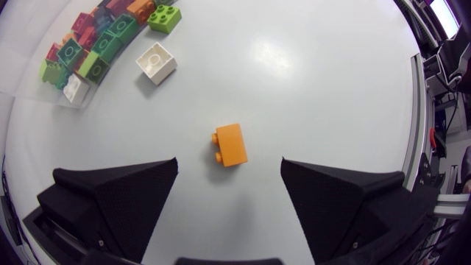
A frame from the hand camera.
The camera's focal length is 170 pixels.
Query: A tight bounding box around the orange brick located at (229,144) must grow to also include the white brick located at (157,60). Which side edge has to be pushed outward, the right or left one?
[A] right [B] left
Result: B
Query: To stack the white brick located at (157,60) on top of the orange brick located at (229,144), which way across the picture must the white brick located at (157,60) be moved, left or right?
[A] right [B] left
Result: A
